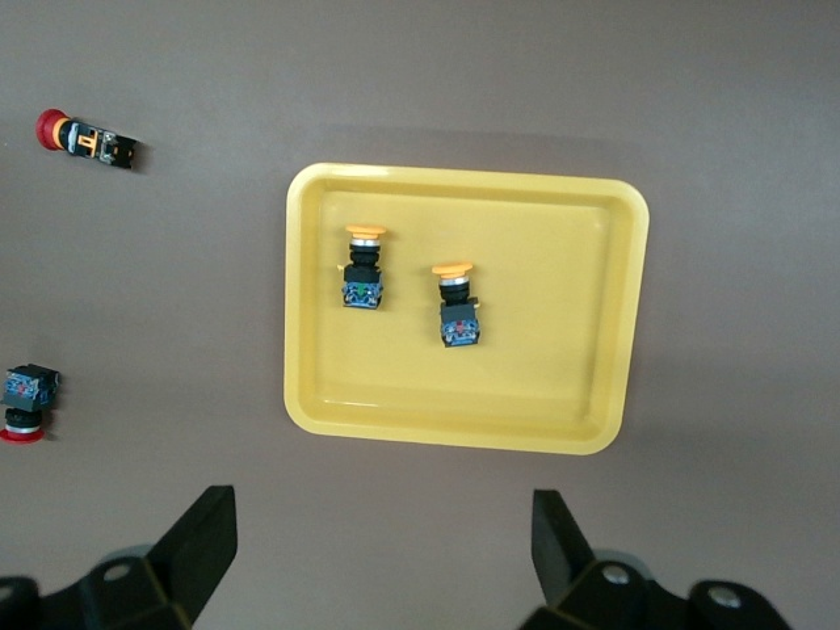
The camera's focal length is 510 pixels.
(1) In the wrist view, how should the gripper be shifted to sit in line with the shallow yellow plastic tray at pixel (x=553, y=243)? No need to be exact. Use a full sentence.
Solution: Depth aside, aligning with the shallow yellow plastic tray at pixel (x=553, y=243) needs a move of 140 mm right and 92 mm up.
(2) Measured only along the gripper's pointing direction, how far away from the fingertips is the shallow yellow plastic tray at pixel (x=553, y=243)? No need to be exact. Use a full sentence.
Solution: The along-axis distance from the fingertips to the shallow yellow plastic tray at pixel (x=553, y=243) works out to 339 mm.
